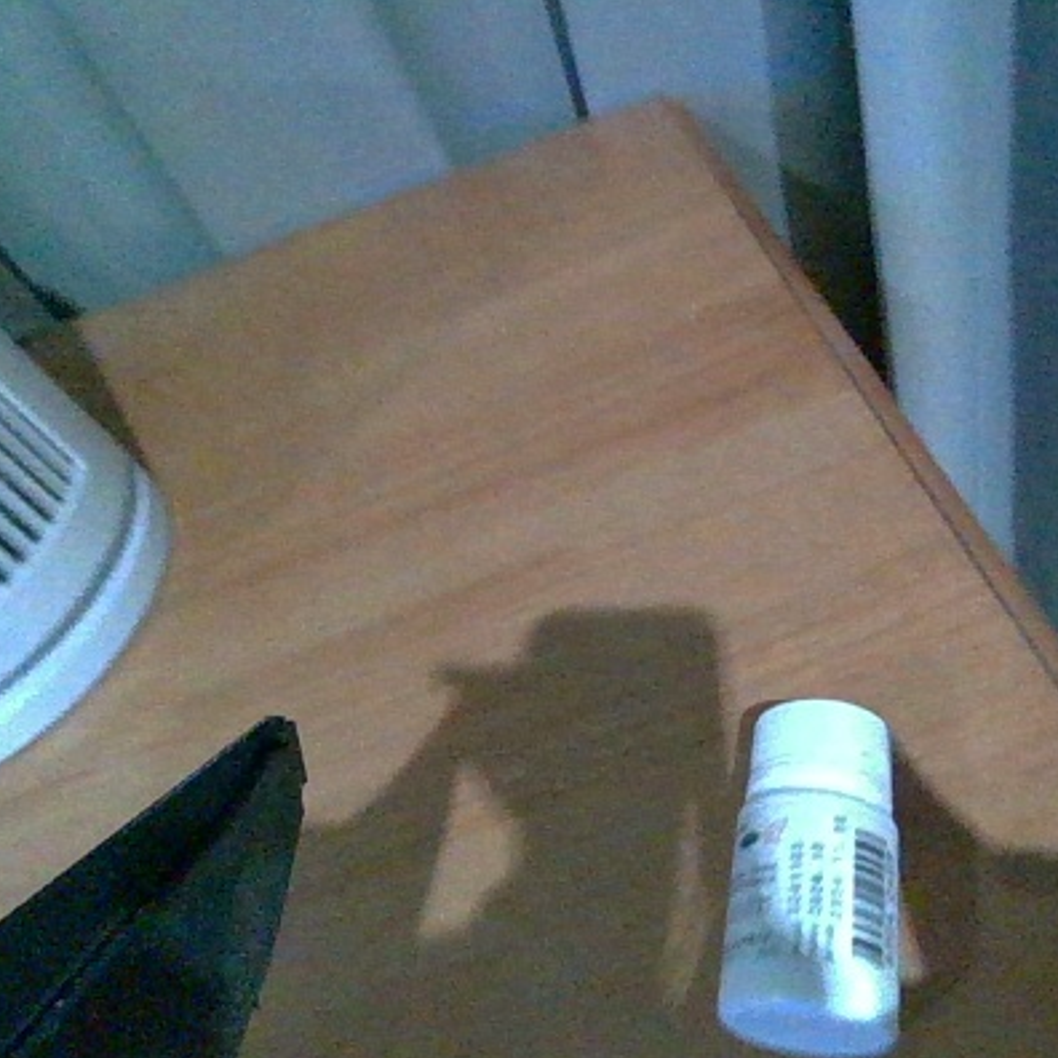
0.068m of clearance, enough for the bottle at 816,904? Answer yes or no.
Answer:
Yes
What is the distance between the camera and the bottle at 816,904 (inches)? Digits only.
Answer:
6.9
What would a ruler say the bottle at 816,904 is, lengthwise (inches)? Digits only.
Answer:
2.5
